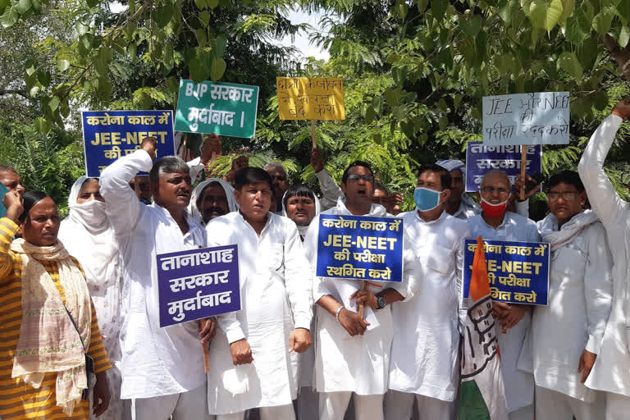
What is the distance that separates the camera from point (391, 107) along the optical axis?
5.03 metres

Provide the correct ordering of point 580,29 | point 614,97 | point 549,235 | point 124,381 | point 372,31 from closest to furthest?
1. point 580,29
2. point 124,381
3. point 549,235
4. point 614,97
5. point 372,31

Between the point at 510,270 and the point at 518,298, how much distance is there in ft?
0.65

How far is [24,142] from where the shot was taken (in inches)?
437

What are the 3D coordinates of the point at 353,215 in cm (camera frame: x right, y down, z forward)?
(26, 4, 432)

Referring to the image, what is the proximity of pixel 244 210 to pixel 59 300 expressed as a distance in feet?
4.12

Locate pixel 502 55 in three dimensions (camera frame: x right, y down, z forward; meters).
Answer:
(1.39, -1.14, 4.73)

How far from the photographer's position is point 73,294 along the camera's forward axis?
3615 mm

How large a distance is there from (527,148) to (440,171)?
1.10 meters

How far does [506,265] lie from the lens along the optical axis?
445 centimetres

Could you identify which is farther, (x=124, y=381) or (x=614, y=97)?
(x=614, y=97)

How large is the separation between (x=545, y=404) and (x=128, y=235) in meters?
3.05

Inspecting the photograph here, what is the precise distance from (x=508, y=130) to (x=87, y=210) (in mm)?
3130

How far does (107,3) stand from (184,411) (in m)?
9.56

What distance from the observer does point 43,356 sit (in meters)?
3.44

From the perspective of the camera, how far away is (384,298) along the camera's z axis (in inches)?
168

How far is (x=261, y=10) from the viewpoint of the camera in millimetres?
11359

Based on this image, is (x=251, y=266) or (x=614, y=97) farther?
(x=614, y=97)

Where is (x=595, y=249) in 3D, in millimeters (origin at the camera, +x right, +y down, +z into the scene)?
(1877, 266, 4266)

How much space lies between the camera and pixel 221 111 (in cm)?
501

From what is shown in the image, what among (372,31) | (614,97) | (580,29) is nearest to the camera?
(580,29)

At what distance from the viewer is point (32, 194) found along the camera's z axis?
3666 mm

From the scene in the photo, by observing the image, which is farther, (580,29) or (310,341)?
(310,341)
